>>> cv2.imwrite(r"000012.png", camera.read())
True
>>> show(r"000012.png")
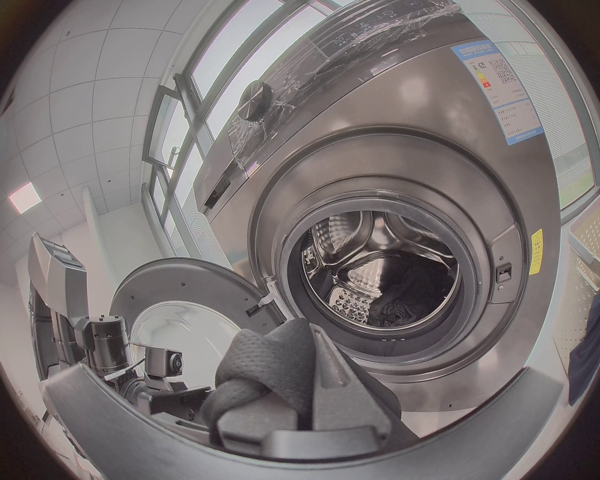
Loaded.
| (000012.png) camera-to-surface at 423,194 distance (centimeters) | 14 |
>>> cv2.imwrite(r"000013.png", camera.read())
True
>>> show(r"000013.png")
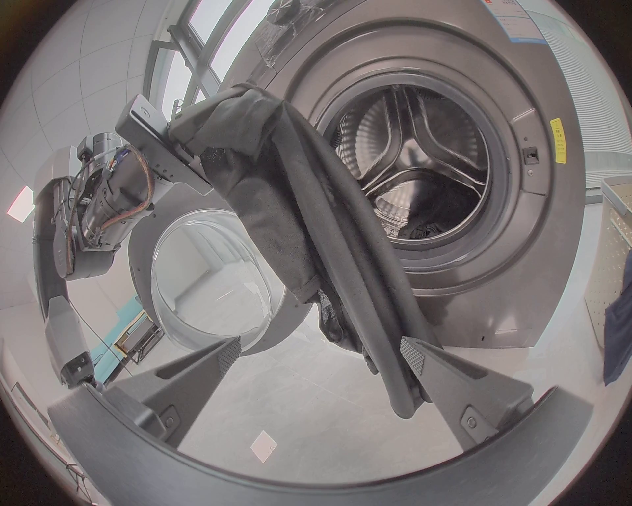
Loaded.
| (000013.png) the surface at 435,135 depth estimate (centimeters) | 33 |
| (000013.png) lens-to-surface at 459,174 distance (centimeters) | 36 |
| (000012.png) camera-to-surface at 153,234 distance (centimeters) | 277 |
